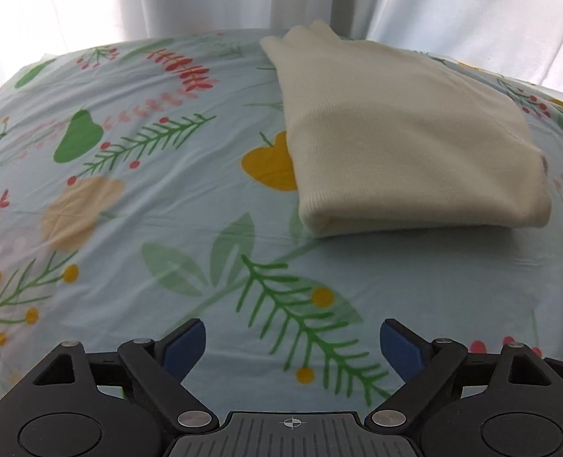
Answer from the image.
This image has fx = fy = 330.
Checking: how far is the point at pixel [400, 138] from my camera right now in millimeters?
209
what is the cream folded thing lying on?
a pale sheet with a plant and fruit print
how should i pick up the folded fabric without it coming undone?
pinch all the layers together and lift slowly
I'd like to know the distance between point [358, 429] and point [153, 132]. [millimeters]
294
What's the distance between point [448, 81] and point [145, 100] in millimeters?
306
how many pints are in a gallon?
there are 8 pints in a gallon.
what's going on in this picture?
a gripper with two dark blue fingertips is reaching over a pale sheet printed with leaves, berries and fruit, where a folded cream cloth is lying.
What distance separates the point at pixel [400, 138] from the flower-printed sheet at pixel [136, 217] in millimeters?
194
